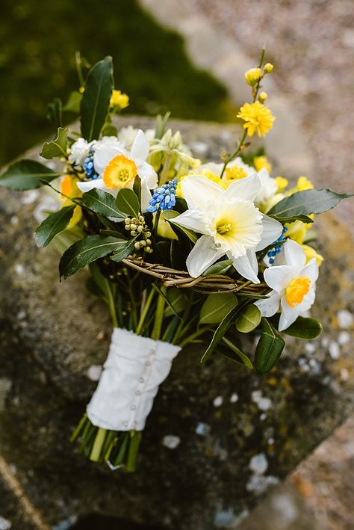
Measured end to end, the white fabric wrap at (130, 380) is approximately 10.6 centimeters.
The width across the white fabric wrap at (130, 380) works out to 6.2 centimeters.
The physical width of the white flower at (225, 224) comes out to 9.4 centimeters.
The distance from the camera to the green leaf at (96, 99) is 82.5 centimeters.
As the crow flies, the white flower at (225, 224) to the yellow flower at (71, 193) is 17.8 centimeters.
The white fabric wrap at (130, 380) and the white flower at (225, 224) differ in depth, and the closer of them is the white flower.
